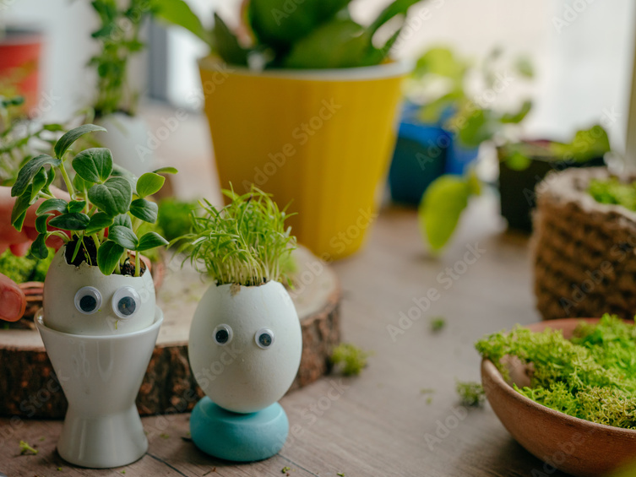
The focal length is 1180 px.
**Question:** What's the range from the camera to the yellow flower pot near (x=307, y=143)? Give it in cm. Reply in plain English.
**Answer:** In camera coordinates, the yellow flower pot near (x=307, y=143) has a depth of 69.3 centimetres.

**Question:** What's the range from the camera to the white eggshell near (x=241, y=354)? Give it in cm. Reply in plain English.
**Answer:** In camera coordinates, the white eggshell near (x=241, y=354) has a depth of 48.1 centimetres.

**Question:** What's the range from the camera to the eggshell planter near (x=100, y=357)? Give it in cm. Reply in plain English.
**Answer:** In camera coordinates, the eggshell planter near (x=100, y=357) has a depth of 47.3 centimetres.

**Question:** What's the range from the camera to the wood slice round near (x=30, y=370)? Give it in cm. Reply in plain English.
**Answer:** In camera coordinates, the wood slice round near (x=30, y=370) has a depth of 52.7 centimetres.

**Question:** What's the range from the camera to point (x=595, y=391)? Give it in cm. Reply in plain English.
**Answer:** In camera coordinates, point (x=595, y=391) has a depth of 48.0 centimetres.

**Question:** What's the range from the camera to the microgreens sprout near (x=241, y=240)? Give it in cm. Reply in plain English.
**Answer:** In camera coordinates, the microgreens sprout near (x=241, y=240) has a depth of 48.4 centimetres.

